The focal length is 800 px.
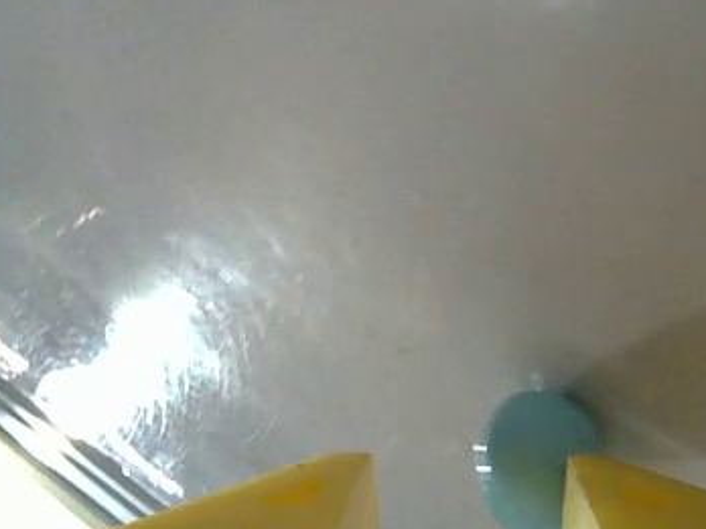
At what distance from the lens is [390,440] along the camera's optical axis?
0.458 ft

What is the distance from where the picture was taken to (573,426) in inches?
3.87

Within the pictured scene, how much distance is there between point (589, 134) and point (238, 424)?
0.404ft

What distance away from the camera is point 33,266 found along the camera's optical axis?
19.8 centimetres

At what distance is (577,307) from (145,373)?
13.0 cm

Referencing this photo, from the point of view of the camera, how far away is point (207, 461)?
0.207 meters

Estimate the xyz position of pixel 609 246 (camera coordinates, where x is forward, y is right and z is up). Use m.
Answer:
(0.081, 0.027, 0.002)

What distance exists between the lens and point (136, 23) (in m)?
0.111

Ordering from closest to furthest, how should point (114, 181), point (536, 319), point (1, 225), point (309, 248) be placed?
point (536, 319)
point (309, 248)
point (114, 181)
point (1, 225)

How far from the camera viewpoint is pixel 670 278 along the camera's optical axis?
79 mm

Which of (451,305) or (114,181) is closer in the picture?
(451,305)

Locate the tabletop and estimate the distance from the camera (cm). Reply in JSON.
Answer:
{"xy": [420, 84], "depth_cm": 8.4}

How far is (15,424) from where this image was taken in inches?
12.75

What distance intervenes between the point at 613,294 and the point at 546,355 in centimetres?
1.6

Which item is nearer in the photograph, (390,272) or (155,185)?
(390,272)

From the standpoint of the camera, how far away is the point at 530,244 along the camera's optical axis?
0.089 metres

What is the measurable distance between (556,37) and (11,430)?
0.313 m

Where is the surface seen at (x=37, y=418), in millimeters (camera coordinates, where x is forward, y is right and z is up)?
(293, -107, -52)
